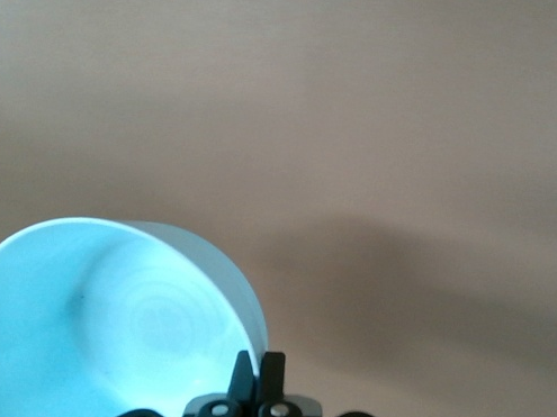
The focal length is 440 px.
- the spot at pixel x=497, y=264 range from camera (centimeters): 28.4
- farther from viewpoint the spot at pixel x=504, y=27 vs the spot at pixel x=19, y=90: spot at pixel x=19, y=90
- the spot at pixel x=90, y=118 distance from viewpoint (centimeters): 35.8
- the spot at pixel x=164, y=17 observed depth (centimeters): 31.7
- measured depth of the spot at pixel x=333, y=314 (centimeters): 32.9
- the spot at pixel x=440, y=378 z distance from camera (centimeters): 31.4
